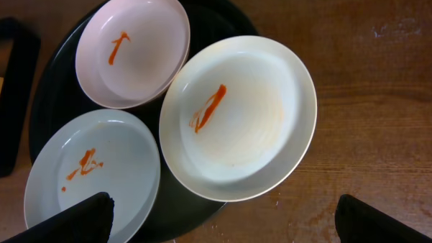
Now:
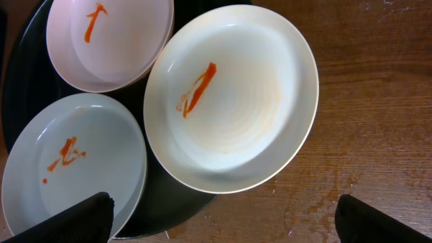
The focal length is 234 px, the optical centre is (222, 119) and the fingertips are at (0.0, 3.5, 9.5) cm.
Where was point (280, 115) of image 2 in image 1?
[283, 131]
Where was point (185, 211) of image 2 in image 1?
[193, 219]
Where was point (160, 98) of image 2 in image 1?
[175, 115]
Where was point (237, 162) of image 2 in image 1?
[243, 174]
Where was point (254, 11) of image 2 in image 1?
[260, 41]
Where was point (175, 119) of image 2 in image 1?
[187, 134]
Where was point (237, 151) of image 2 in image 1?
[243, 164]
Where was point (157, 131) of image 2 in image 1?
[170, 144]
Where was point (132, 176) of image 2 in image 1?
[145, 186]
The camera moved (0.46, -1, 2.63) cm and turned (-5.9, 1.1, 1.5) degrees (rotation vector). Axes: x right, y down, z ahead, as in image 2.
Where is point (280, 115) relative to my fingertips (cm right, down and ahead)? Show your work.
Match in image 1: (283, 131)
Lens distortion: small, but the point shifts too little to triangulate reliably
Depth by eye: about 23.1 cm
Right of the camera = (x - centre x) * depth / focal length = (280 - 222) * 23.1 / 234 = 5.7 cm
Down from the camera = (y - centre y) * depth / focal length = (115 - 119) * 23.1 / 234 = -0.4 cm
From the fingertips = (right, down, depth) - fingertips = (5.7, -0.4, 23.1) - (0.0, 3.5, 9.5) = (5.7, -3.9, 13.6) cm
Between the fingers? no
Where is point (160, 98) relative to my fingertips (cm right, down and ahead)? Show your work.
Match in image 1: (175, 115)
Lens distortion: small, but the point shifts too little to triangulate reliably
Depth by eye: about 26.7 cm
Right of the camera = (x - centre x) * depth / focal length = (160 - 222) * 26.7 / 234 = -7.1 cm
Down from the camera = (y - centre y) * depth / focal length = (98 - 119) * 26.7 / 234 = -2.4 cm
From the fingertips = (right, down, depth) - fingertips = (-7.1, -2.4, 26.7) - (0.0, 3.5, 9.5) = (-7.1, -5.9, 17.2) cm
Between the fingers? no
